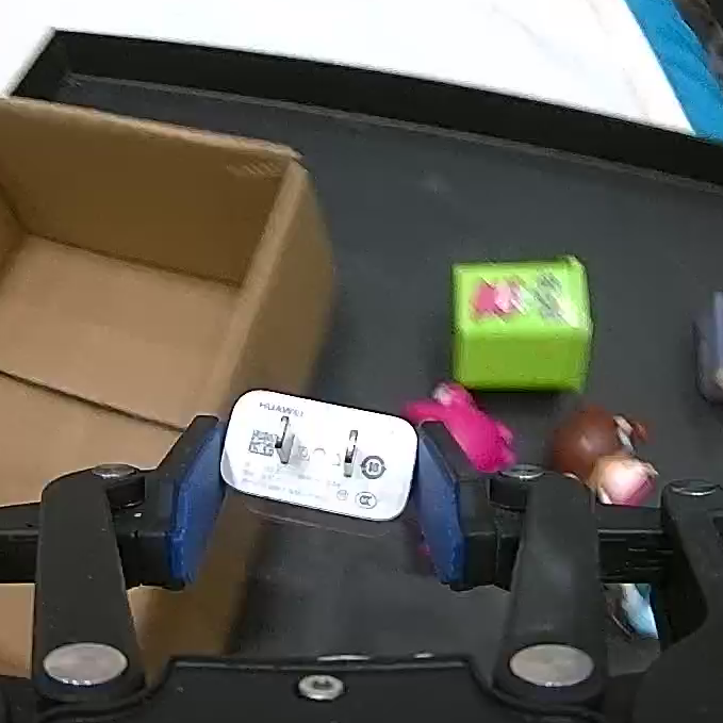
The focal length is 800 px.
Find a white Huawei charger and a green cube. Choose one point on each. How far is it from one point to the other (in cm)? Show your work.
White Huawei charger: pixel (321, 466), depth ≈ 12.9 cm
Green cube: pixel (520, 323), depth ≈ 29.5 cm
Gap across the image ≈ 7.7 cm
Depth gap = 29.5 - 12.9 = 16.6 cm
Total distance = sqrt(gap across the image^2 + depth gap^2) = sqrt(7.7^2 + 16.6^2) = 18.3 cm
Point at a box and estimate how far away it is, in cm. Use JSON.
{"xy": [86, 331], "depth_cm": 33.8}
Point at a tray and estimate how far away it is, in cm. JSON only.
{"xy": [619, 225], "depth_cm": 37.0}
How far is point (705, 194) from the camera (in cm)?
37.6
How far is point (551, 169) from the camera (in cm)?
38.8
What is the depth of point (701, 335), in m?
0.332
